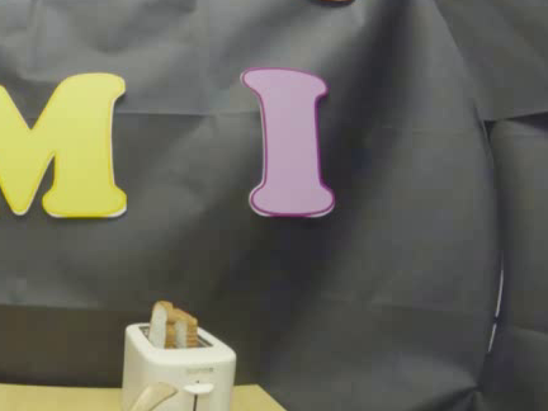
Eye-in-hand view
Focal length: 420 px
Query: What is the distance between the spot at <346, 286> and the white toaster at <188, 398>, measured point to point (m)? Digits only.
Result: 0.408
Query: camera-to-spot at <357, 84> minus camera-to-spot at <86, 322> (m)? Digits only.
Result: 0.181
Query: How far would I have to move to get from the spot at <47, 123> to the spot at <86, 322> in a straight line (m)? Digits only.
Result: 0.420
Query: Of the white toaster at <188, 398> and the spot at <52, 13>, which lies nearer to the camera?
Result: white toaster at <188, 398>
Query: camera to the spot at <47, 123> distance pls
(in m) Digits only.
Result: 0.673
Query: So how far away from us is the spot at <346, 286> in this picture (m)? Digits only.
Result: 0.761
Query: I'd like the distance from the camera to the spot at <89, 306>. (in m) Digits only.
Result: 0.636
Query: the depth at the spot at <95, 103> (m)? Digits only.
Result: 0.700
